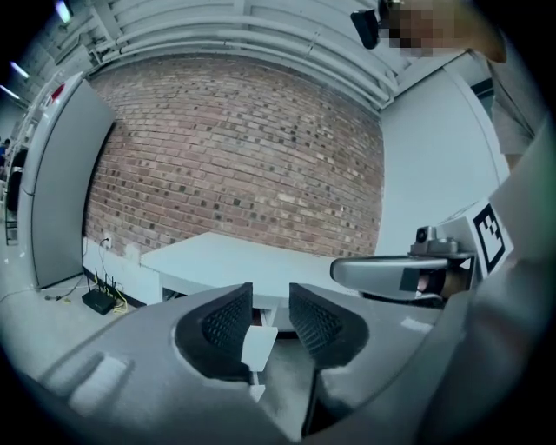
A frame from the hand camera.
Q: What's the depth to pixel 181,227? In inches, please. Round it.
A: Approximately 29 in.
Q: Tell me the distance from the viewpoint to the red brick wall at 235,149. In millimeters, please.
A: Approximately 816 mm.
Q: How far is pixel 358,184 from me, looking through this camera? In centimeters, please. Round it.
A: Approximately 104 cm.
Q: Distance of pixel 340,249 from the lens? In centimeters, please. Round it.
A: Approximately 100 cm.
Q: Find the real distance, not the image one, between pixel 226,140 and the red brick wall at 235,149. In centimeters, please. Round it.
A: Approximately 10 cm.
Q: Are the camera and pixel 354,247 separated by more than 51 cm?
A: Yep.
